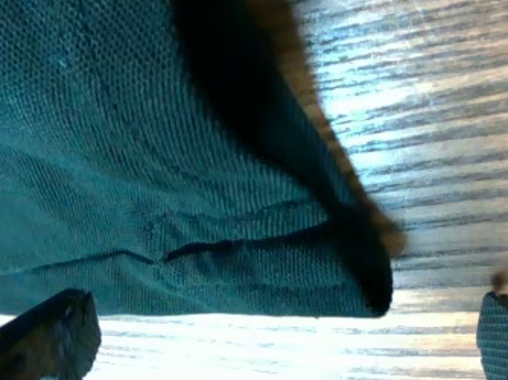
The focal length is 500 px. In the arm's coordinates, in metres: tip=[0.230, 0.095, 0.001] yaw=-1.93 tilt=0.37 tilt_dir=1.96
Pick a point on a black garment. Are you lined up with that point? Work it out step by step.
Black garment: at (64, 142)
Spot straight below the gripper: (293, 292)
Offset right in the image ≈ -0.039 m
Offset up in the image ≈ 0.033 m
Image right, in the arm's axes = (cos(yaw), sin(yaw)) = (cos(-1.93), sin(-1.93)) = (-0.352, -0.936)
Image up, in the arm's axes = (-sin(yaw), cos(yaw)) = (0.936, -0.352)
Move = offset right · image right + offset up · image up = -0.039 · (-0.352, -0.936) + 0.033 · (0.936, -0.352) = (0.045, 0.025) m
Goal = tip + move = (0.230, 0.095) + (0.045, 0.025) = (0.275, 0.120) m
Length of the move = √(0.045² + 0.025²) = 0.051 m
Lined up (within 0.02 m)? 0.051 ≥ 0.02, so no
